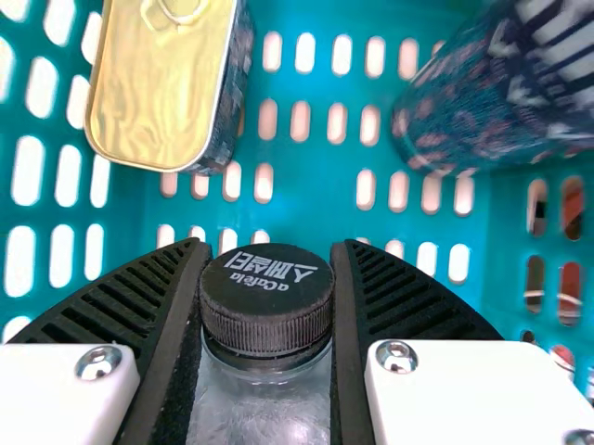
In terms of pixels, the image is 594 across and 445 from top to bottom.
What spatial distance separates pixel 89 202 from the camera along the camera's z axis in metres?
0.163

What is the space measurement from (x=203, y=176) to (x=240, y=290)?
113mm

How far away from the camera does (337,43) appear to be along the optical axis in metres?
0.195

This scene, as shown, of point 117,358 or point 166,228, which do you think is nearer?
point 117,358

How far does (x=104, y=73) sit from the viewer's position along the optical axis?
0.152 m

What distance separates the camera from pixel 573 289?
5.56 inches

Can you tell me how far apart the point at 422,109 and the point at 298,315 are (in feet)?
0.331

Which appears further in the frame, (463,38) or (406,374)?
(463,38)

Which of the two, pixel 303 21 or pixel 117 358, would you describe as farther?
pixel 303 21

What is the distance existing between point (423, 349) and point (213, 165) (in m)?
0.135

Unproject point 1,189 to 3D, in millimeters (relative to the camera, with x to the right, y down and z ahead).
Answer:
(-102, -9, 124)

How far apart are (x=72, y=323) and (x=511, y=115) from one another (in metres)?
0.120

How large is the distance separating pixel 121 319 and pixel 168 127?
0.092m

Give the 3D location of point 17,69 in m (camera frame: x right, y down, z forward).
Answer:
(-0.099, -0.052, 0.126)

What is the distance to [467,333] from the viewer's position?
0.264 ft

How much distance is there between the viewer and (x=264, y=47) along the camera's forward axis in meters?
0.196

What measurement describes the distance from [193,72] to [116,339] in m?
0.113

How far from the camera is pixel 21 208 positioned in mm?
132

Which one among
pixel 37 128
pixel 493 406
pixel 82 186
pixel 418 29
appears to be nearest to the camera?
pixel 493 406

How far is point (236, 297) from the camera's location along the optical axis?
98 millimetres

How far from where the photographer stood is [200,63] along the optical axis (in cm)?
15.0

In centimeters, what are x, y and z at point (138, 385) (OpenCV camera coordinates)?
(-3.0, 3.2, 6.8)

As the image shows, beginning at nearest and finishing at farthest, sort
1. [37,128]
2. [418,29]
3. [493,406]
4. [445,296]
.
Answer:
[493,406]
[445,296]
[37,128]
[418,29]
